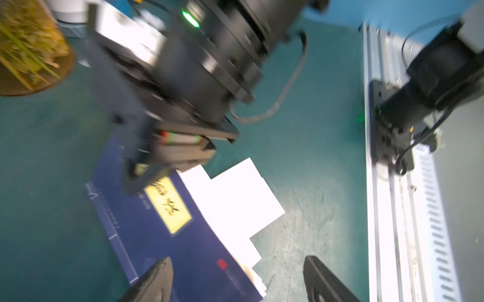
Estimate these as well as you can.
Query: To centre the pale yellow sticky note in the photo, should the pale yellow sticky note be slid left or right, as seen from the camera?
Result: Right.
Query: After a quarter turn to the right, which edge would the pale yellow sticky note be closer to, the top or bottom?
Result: Top.
